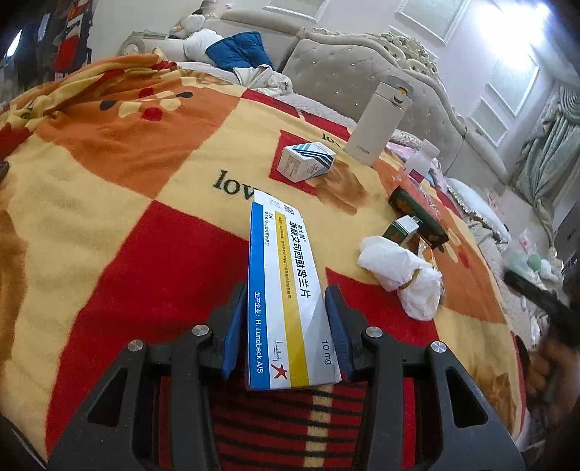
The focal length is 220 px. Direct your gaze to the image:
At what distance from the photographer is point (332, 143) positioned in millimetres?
363

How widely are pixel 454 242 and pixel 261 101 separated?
472 mm

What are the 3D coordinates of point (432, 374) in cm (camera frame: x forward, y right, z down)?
(5.2, 4.9, 4.6)

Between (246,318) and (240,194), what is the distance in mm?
113

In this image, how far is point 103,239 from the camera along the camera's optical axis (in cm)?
10.3

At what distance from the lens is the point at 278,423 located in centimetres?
8.0

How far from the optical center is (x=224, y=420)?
2.89 inches

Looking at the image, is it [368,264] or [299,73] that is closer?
[368,264]

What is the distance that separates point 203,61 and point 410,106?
1512mm

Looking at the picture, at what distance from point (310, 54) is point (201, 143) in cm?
154.9

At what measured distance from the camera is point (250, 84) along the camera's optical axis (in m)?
1.032

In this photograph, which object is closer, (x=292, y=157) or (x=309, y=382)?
(x=309, y=382)

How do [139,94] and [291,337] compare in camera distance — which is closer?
[291,337]

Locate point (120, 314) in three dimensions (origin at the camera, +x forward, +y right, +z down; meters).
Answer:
(0.085, -0.083, 0.039)

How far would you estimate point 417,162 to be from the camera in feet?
1.178

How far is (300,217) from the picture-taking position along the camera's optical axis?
16.2 cm

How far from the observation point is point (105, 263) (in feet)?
0.316
